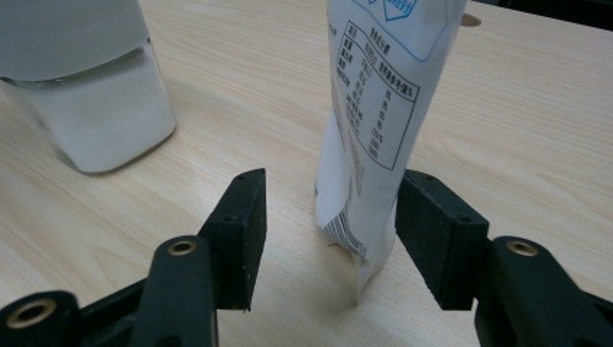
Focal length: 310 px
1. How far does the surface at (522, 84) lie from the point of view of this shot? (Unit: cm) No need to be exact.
29 centimetres.
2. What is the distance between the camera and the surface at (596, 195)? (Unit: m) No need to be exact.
0.20 metres.
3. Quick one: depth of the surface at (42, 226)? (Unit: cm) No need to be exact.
17 centimetres.
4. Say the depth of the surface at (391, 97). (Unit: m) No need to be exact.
0.07 metres.
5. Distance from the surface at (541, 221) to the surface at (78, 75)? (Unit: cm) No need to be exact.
27 centimetres.
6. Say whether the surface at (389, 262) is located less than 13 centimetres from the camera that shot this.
No.
